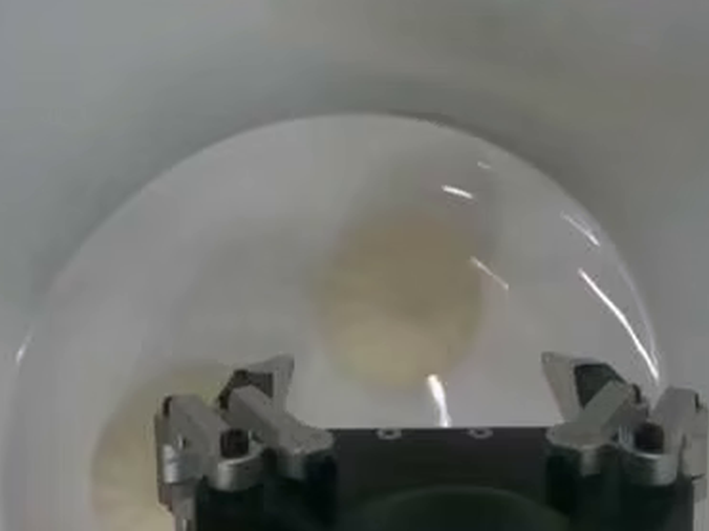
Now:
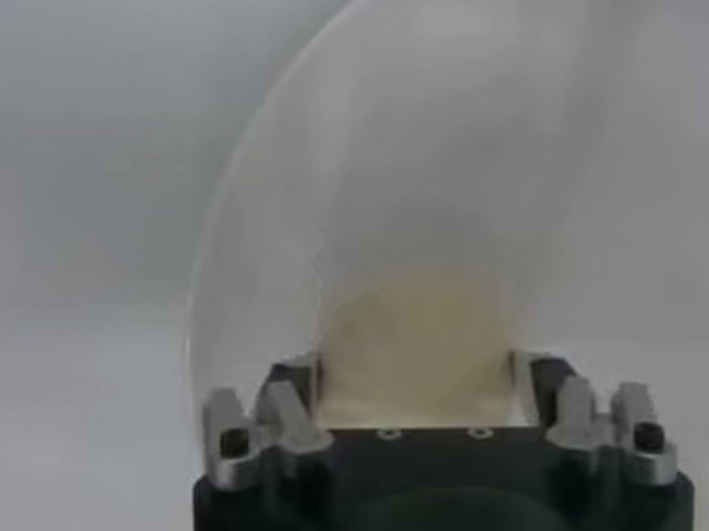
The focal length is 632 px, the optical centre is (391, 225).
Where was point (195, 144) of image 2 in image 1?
[31, 264]
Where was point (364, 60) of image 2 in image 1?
[170, 213]
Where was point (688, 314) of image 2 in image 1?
[422, 421]
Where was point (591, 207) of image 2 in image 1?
[348, 334]
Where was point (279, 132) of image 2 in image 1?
[97, 264]
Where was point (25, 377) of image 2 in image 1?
out of view
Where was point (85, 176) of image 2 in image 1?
out of view
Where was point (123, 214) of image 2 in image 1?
out of view
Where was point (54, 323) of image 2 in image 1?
out of view
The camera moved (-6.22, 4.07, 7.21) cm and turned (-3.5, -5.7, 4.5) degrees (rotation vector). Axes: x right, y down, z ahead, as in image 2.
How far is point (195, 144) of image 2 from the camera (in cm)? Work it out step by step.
In image 1: (31, 264)
Lens distortion: small
Corrected for the turn = (31, 264) rotated by (3.5, 5.7, -4.5) degrees = (113, 249)
Disparity in y = 249 - 144 = 105 px
Pixels from centre = 249 - 225 = 24 px
Depth = (focal length * move down - pixels from centre * move ahead) / disparity = (632 * 4.07 - 24 * 7.21) / 105 = (2572.24 - 173.04) / 105 = 2399.2 / 105 = 22.8 cm
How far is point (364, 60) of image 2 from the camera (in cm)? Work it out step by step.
In image 1: (170, 213)
Lens distortion: small
Corrected for the turn = (170, 213) rotated by (3.5, 5.7, -4.5) degrees = (236, 190)
Disparity in y = 190 - 60 = 130 px
Pixels from centre = 190 - 225 = -35 px
Depth = (focal length * move down - pixels from centre * move ahead) / disparity = (632 * 4.07 - (-35) * 7.21) / 130 = (2572.24 - (-252.35)) / 130 = 2824.59 / 130 = 21.7 cm
